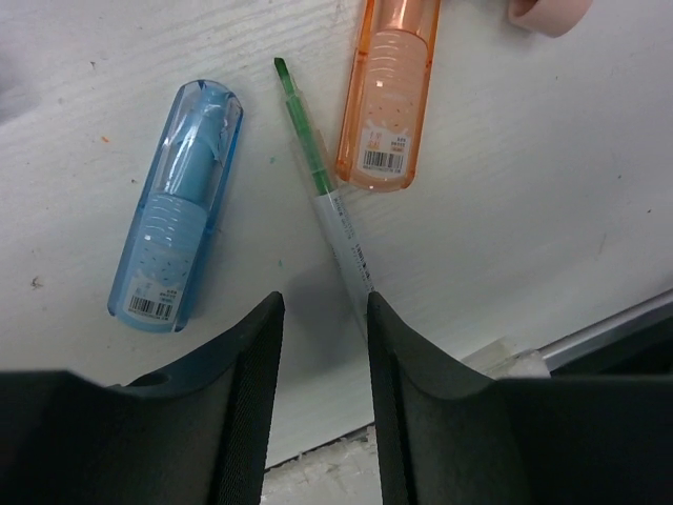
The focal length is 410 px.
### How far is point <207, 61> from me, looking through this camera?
~12.9 cm

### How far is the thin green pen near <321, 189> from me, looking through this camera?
~14.5 cm

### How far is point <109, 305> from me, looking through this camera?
~13.8 cm

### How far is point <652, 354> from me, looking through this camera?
~18.4 cm

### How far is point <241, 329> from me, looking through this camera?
~10.5 cm

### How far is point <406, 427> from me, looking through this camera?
~6.8 cm

